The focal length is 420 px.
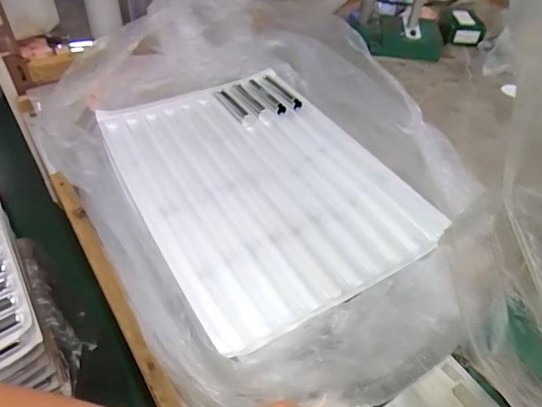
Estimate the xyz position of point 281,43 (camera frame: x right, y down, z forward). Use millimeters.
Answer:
(19, -285, 743)

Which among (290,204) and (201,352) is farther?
(290,204)

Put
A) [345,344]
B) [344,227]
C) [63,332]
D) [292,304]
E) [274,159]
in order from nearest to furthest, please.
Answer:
1. [345,344]
2. [292,304]
3. [344,227]
4. [274,159]
5. [63,332]

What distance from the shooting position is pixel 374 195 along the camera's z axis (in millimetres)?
551

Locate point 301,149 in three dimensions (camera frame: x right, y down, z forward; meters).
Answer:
(0.045, -0.079, 0.611)

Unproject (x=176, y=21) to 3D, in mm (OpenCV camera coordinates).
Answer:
(-169, -324, 740)

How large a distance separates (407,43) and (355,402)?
791 millimetres

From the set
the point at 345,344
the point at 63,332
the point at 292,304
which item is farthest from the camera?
the point at 63,332

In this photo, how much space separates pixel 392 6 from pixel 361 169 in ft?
2.00

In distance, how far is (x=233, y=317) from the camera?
1.370 feet

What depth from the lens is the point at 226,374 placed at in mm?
388

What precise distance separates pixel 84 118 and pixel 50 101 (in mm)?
63

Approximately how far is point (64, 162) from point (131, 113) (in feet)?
0.40

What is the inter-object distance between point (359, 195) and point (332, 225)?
69 mm

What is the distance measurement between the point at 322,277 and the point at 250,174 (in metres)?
0.18

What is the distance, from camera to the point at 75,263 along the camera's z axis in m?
1.15

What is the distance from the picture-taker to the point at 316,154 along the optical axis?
608 millimetres

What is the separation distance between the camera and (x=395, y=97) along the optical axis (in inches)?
22.90

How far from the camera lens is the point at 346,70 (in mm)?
612

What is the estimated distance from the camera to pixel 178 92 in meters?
0.68

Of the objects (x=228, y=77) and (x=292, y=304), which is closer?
(x=292, y=304)

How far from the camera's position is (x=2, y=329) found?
49.9cm
